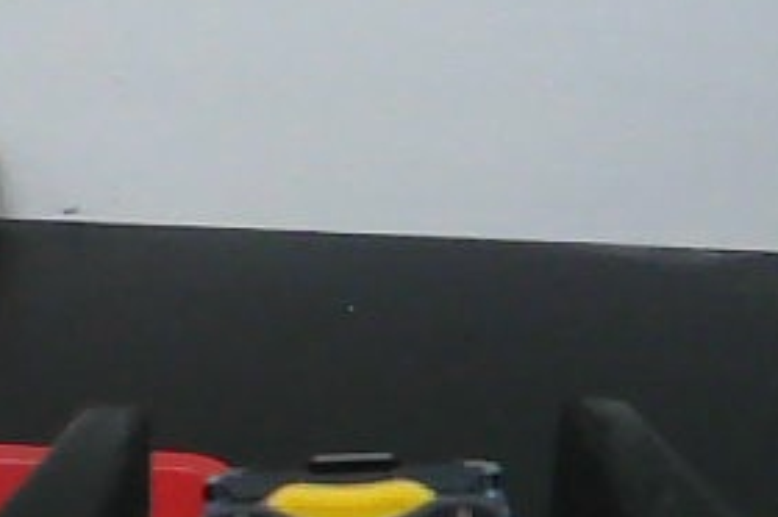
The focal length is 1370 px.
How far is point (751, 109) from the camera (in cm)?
98.1
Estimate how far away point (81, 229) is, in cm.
102.9
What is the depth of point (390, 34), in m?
0.978
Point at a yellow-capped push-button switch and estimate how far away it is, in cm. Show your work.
Position in the image: (312, 501)
Endpoints: (271, 506), (432, 501)
Apparent span = √((432 - 271)² + (506 - 501)²) = 161 px
Real span ≈ 1.3 cm
Depth = focal length × real span / apparent span = 1370 × 1.3 / 161 = 11.1 cm
